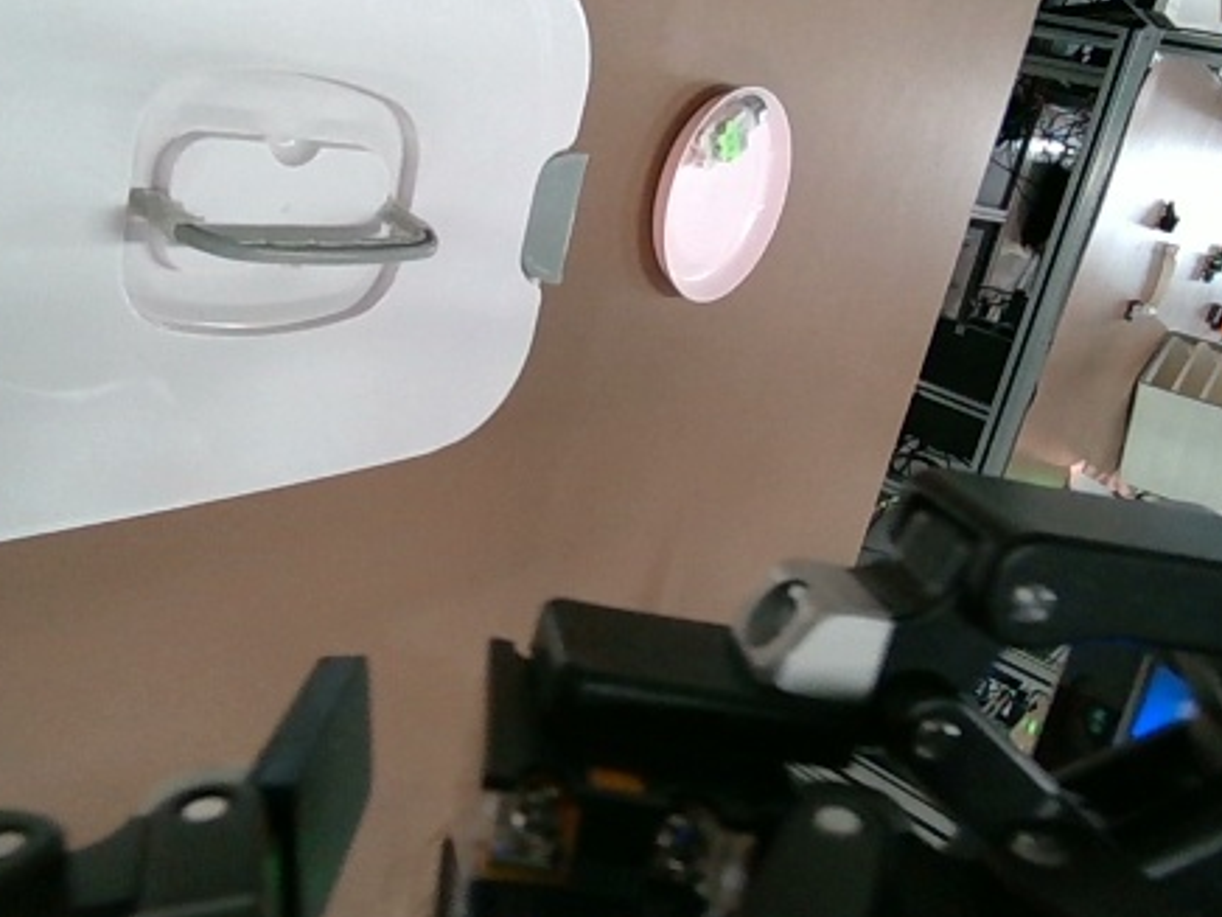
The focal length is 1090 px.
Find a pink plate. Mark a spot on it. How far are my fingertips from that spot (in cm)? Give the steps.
Where the fingertips would meet: at (526, 754), depth: about 16.4 cm
Pink plate: at (727, 178), depth: about 89.3 cm
Ahead = object depth - fingertip depth = 89.3 - 16.4 = 72.9 cm
Right of the fingertips: about 11.9 cm
Down from the fingertips: about -19.8 cm
Straight-line distance = sqrt(ahead^2 + right^2 + down^2) = sqrt(72.9^2 + 11.9^2 + (-19.8)^2) = 76.5 cm
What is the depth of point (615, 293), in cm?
85.3
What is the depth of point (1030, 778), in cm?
11.5
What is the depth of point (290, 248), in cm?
36.8
